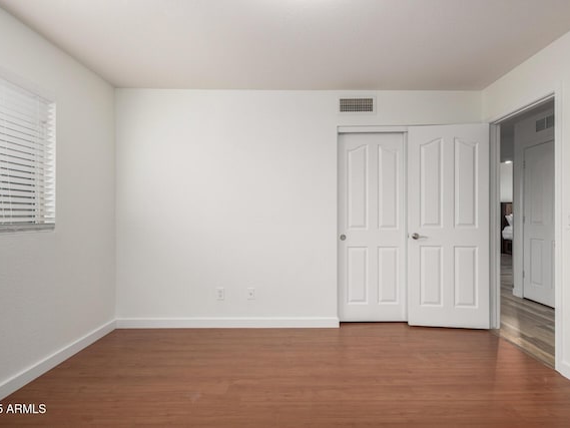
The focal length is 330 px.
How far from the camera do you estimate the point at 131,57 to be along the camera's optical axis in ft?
9.65

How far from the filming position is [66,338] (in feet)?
9.43

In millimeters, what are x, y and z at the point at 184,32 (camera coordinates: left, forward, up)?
(754, 2524, 1371)

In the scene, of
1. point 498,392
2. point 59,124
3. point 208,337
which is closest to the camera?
point 498,392

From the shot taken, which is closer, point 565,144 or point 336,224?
point 565,144

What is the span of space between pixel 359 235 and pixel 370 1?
91.1 inches

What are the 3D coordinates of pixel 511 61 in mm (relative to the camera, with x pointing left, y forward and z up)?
(-2054, 2930, 1381)

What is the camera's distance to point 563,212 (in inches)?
97.1

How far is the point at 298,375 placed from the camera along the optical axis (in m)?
2.50

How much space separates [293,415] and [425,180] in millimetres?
2663

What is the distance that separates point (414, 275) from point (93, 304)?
330 cm

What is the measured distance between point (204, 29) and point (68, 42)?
1159mm

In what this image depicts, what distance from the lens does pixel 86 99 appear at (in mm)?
3144

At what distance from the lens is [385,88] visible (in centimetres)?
360

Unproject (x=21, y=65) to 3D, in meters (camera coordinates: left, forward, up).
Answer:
(1.88, 2.42, 1.06)

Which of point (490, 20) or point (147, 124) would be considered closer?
point (490, 20)

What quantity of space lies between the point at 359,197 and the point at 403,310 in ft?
4.49

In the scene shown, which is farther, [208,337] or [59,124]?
[208,337]

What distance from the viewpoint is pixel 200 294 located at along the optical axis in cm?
366

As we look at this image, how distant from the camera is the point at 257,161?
3658 mm

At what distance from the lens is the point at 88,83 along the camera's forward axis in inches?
125

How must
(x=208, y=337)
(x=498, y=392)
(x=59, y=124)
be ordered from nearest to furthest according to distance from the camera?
1. (x=498, y=392)
2. (x=59, y=124)
3. (x=208, y=337)

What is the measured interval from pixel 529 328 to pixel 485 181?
5.48ft
